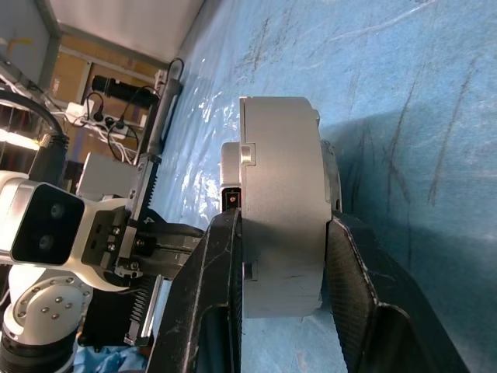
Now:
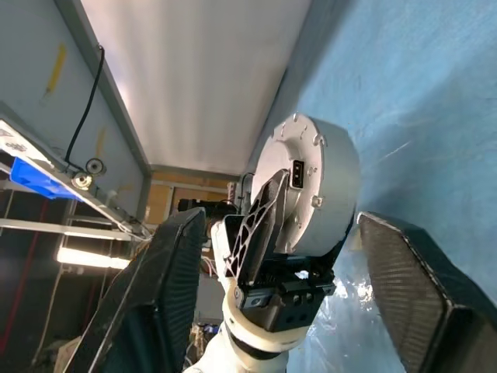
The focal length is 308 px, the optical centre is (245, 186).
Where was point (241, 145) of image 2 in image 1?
[173, 25]
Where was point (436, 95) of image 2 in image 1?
out of view
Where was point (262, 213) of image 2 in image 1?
moved
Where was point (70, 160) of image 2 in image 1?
out of view
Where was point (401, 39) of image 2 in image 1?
out of view
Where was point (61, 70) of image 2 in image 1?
out of view
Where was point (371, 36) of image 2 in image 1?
out of view
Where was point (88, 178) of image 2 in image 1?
out of view
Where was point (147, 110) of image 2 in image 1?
out of view
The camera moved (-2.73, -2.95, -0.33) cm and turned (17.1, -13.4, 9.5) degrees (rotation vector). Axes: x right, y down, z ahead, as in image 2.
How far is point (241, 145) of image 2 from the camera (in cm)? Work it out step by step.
In image 1: (173, 25)
Lens distortion: small
Corrected for the turn = (173, 25) rotated by (-17.1, 13.4, -9.5) degrees = (234, 138)
Parallax in x = 234 - 241 = -7 px, too small to triangulate
Depth by eye: about 110.0 cm
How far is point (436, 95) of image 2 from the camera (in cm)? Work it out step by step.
In image 1: out of view, so can't triangulate
Depth by eye: about 18.3 cm
